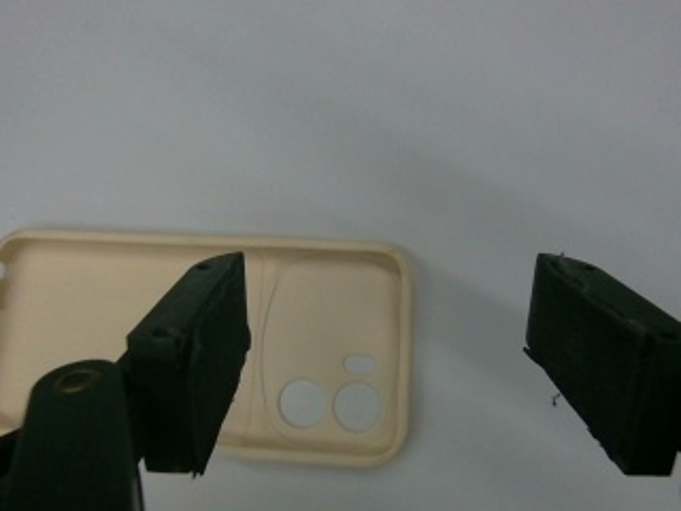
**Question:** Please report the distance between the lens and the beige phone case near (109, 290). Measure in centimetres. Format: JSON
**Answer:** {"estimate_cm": 18.8}

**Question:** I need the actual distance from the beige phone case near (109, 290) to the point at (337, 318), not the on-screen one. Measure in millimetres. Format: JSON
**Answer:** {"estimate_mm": 93}

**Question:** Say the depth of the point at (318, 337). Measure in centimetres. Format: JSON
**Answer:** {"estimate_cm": 17.8}

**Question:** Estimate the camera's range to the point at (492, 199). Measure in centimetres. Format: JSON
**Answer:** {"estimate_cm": 18.4}

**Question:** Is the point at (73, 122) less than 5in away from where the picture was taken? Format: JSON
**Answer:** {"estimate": false}

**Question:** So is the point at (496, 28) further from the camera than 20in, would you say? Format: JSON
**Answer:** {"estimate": false}

